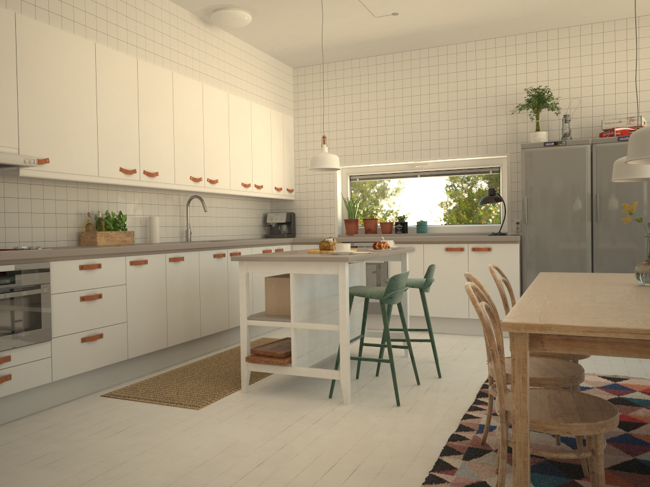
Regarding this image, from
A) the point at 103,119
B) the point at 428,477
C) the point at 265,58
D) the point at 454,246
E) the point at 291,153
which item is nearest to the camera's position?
the point at 428,477

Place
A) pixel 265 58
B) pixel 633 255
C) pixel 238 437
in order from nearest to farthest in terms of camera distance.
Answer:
pixel 238 437 → pixel 633 255 → pixel 265 58

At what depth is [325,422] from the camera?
2985 mm

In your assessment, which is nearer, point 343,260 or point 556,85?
point 343,260

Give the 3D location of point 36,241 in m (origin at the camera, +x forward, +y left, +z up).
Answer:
(3.79, 1.94, -0.02)

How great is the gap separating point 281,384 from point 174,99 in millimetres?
2464

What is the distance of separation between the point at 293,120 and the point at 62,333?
3939 millimetres

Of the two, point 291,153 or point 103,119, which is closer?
point 103,119

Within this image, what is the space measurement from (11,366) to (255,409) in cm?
133

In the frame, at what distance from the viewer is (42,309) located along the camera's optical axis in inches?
125

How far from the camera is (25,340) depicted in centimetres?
307

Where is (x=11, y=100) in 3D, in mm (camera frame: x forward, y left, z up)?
(3266, 1821, 807)

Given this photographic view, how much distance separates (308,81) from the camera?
6.45 m

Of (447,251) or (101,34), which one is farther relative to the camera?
(447,251)

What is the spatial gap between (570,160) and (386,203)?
2.04m

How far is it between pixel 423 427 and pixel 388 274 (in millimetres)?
2733

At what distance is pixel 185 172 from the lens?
15.5 ft

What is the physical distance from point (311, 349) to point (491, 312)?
5.84ft

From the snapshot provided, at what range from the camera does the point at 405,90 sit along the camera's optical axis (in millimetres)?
5994

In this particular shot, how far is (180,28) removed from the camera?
4.69 meters

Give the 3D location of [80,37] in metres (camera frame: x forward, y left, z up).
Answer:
(3.73, 1.62, 1.34)

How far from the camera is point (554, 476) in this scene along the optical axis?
226 cm

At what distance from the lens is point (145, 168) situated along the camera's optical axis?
169 inches
